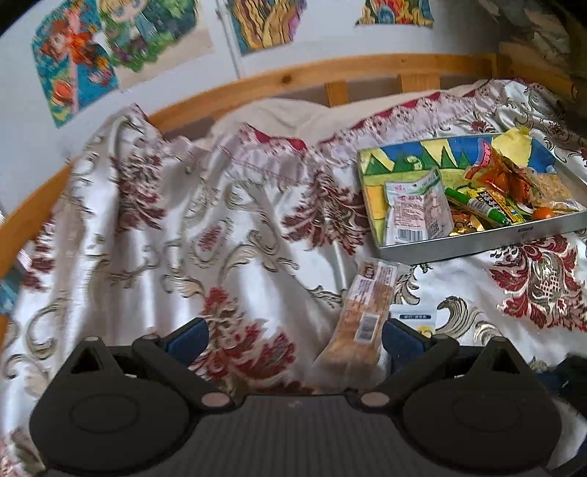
Q: What's the z-distance of the spot at (189, 428) from the camera?
A: 1.9 in
Q: distance from camera to the spot at (246, 218)?
A: 13.3 in
Q: From the camera, how far is the spot at (252, 354)?
A: 7.8 in
Q: which is deeper the spot at (111, 88) or the spot at (229, 200)
A: the spot at (111, 88)
Q: Which has the lower depth value, the spot at (284, 55) or the spot at (179, 149)?
A: the spot at (179, 149)
Q: Estimate the real-world distance between the spot at (111, 88) and the spot at (252, 354).
A: 28.1 in
